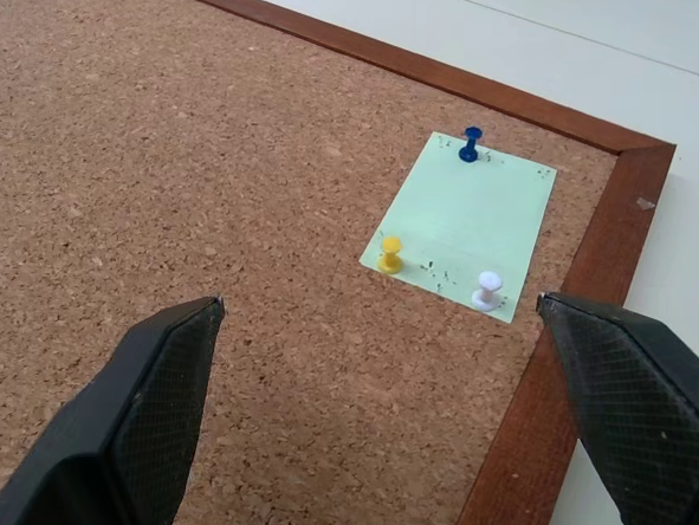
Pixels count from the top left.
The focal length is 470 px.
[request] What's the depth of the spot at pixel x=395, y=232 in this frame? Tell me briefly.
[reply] 0.161 metres.
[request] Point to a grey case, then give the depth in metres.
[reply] I can't see the grey case here.
